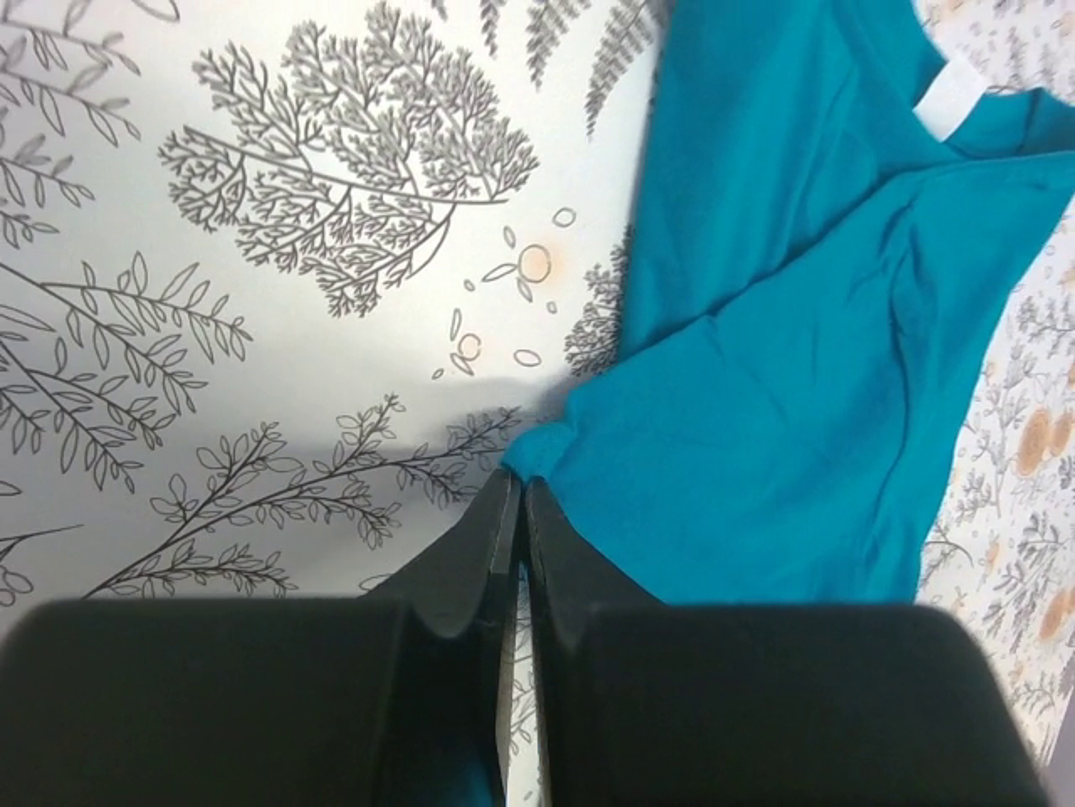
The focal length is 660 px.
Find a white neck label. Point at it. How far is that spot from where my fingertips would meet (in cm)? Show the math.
Where the fingertips would meet: at (518, 489), depth ≈ 14.9 cm
White neck label: at (958, 88), depth ≈ 22.2 cm
Ahead = object depth − fingertip depth = 22.2 − 14.9 = 7.3 cm
Right of the fingertips ≈ 15.0 cm
Down from the fingertips ≈ -12.8 cm
Straight-line distance = √(ahead² + right² + down²) = √(7.3² + 15.0² + (-12.8)²) = 21.0 cm
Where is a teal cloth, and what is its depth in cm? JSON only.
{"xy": [830, 256], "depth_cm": 20.8}
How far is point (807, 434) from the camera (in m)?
0.223
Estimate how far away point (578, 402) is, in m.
0.169
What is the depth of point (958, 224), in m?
0.240
